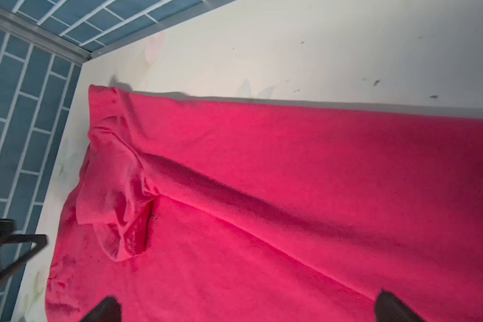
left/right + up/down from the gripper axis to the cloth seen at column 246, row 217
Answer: 0.2 inches right, then 1.7 inches down
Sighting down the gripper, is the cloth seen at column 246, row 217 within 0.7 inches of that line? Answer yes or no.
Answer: no
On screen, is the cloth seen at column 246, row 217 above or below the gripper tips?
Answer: above
